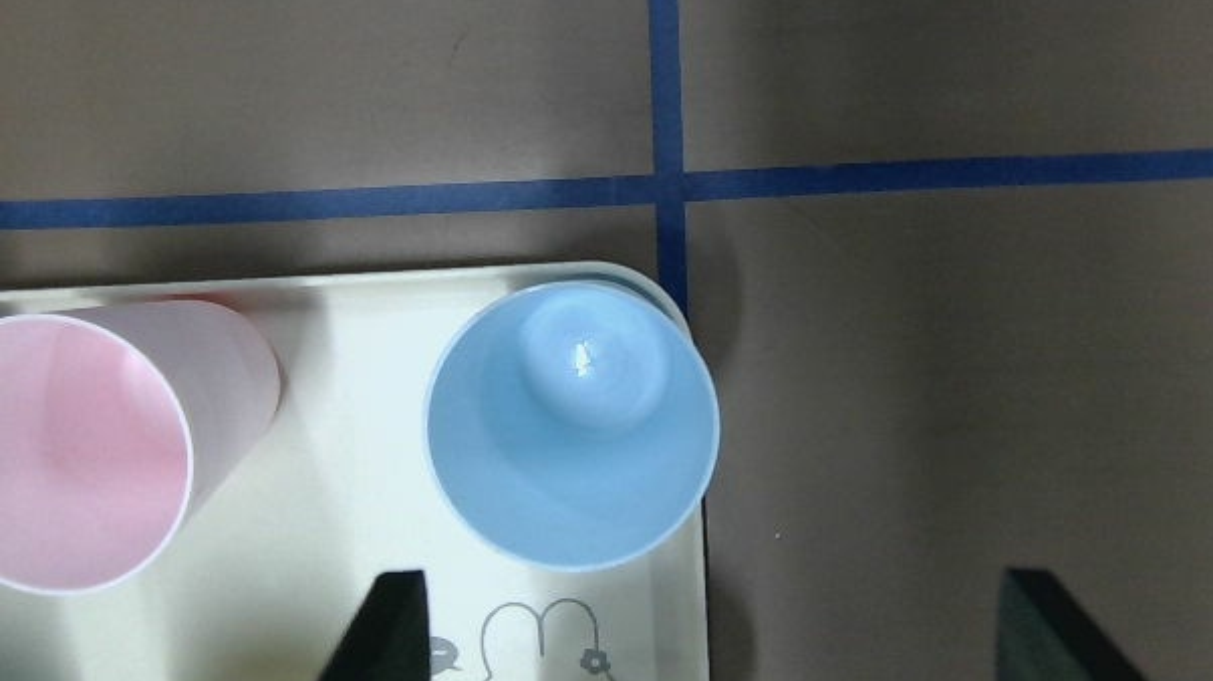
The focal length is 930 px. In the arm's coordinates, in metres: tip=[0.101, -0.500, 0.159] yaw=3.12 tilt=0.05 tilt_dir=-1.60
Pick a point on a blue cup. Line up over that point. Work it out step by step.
Blue cup: at (571, 405)
Spot straight below the gripper: (698, 443)
Gap right in the image ≈ -0.041 m
Gap up in the image ≈ -0.004 m
Image right, in the arm's axes = (cos(yaw), sin(yaw)) = (cos(3.12), sin(3.12)) = (-1.000, 0.022)
Image up, in the arm's axes = (-sin(yaw), cos(yaw)) = (-0.022, -1.000)
Move = gap right × image right + gap up × image up = -0.041 × (-1.000, 0.022) + (-0.004) × (-0.022, -1.000) = (0.041, 0.003) m
Goal = tip + move = (0.101, -0.500) + (0.041, 0.003) = (0.142, -0.497) m
Distance to move = √(0.041² + 0.003²) = 0.041 m
Already lined up (within 0.02 m)? 0.041 ≥ 0.02, so no
